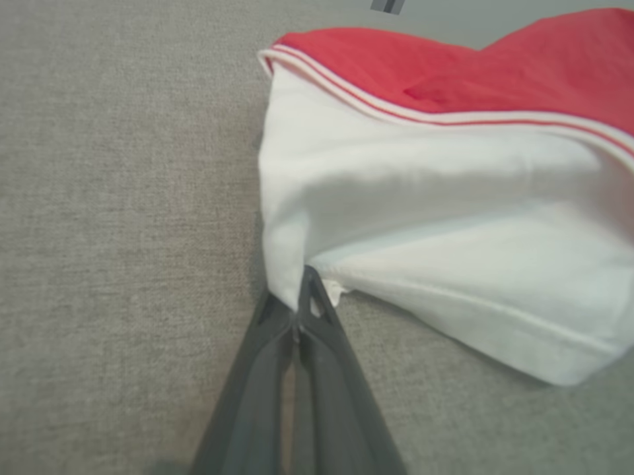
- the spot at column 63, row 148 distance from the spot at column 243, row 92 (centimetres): 8.0
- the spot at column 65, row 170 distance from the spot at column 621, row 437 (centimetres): 20.7
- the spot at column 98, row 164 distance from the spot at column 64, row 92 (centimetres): 4.6
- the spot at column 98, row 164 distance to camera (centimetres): 10.9
